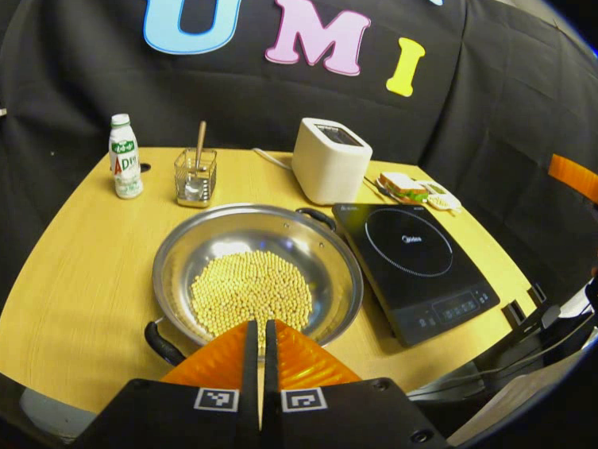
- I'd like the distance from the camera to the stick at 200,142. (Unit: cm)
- 50.7 cm.
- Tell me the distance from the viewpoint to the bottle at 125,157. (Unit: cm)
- 40.6 cm.
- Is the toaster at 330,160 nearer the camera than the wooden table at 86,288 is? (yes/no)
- No.
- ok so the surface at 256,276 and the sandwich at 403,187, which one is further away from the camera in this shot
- The sandwich at 403,187.
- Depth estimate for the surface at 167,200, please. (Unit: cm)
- 50.0 cm.
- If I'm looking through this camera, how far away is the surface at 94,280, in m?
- 0.292 m.
